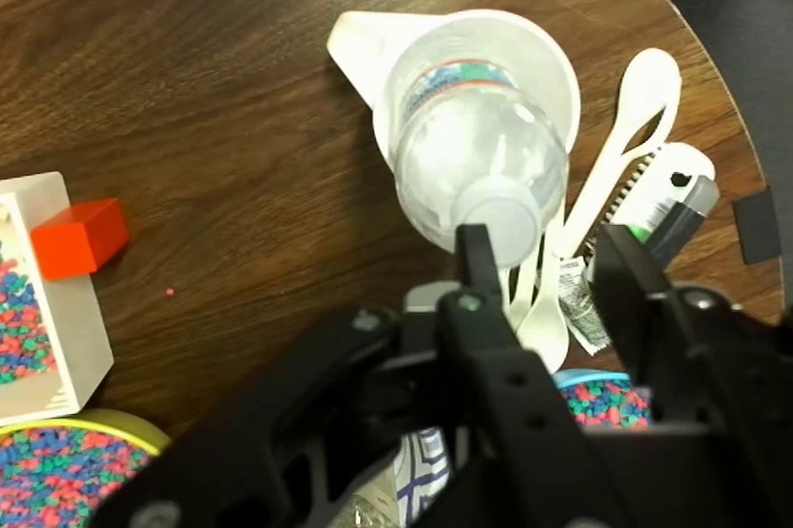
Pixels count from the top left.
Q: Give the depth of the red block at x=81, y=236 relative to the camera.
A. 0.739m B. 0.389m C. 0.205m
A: B. 0.389m
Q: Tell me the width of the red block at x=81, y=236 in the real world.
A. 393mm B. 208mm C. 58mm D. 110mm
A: C. 58mm
